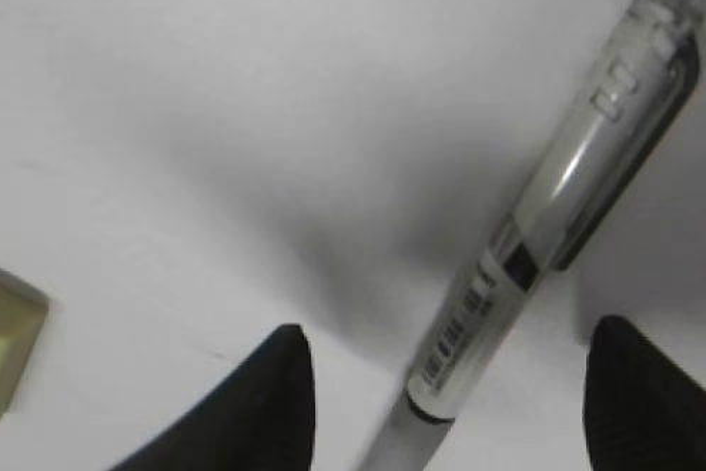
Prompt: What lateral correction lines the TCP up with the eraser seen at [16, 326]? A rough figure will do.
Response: About 3 inches left, I think.

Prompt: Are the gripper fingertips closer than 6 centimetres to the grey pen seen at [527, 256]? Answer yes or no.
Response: yes

